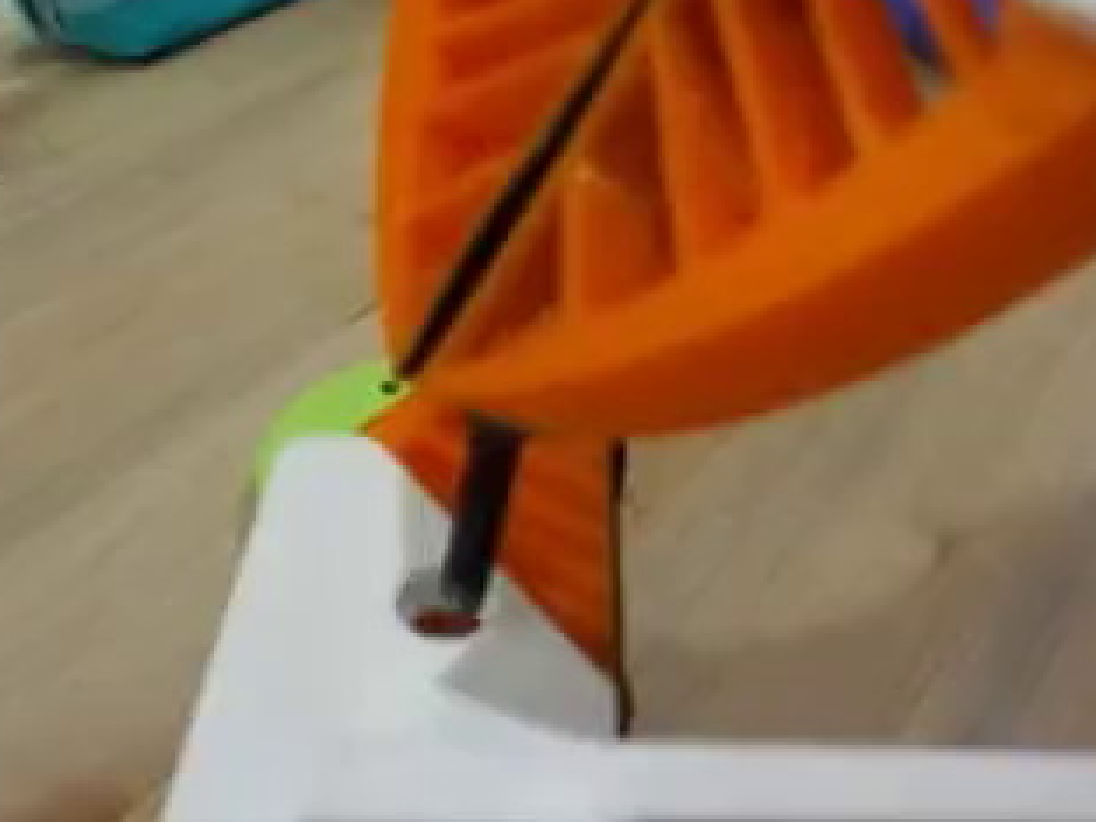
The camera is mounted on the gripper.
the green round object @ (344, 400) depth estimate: 39 centimeters
